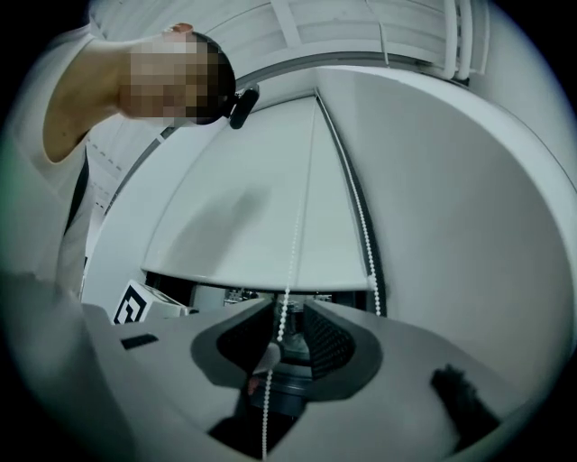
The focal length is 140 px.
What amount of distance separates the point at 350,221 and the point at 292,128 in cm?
48.2

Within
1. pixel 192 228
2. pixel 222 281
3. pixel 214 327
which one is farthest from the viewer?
pixel 192 228

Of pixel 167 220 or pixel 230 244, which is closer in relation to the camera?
pixel 230 244

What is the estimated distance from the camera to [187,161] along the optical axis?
58.9cm

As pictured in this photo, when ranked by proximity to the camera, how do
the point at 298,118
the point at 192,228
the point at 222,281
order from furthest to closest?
1. the point at 298,118
2. the point at 192,228
3. the point at 222,281

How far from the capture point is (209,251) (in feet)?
0.96

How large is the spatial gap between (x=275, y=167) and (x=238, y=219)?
188 mm

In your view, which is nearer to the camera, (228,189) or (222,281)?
(222,281)

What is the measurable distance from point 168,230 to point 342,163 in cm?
60.7

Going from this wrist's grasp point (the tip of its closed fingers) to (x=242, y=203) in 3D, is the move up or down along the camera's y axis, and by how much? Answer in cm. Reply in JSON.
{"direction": "up", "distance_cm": 12.3}

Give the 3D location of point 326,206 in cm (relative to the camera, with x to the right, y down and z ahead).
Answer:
(7.5, -5.0, 27.0)

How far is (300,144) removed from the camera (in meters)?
0.41

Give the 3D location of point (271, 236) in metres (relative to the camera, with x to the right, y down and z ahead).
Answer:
(-0.036, 0.012, 0.267)

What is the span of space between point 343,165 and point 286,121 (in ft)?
1.48

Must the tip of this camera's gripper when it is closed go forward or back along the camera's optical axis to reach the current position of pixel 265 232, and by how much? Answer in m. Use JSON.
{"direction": "forward", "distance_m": 0.168}

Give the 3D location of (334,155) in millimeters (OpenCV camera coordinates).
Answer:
(122, -208, 341)

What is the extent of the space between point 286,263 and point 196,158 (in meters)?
0.82

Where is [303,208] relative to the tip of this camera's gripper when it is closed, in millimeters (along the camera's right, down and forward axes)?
(35, -98, 173)

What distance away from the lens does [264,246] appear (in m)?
0.26

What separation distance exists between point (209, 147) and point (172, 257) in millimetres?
686

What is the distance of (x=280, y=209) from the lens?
29.4 cm

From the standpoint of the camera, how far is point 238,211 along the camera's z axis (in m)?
0.33

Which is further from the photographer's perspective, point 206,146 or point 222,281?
point 206,146

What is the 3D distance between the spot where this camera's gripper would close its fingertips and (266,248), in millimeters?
157

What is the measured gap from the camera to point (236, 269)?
0.25 meters

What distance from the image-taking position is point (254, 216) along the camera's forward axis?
0.30 metres

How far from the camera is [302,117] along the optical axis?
0.53 meters
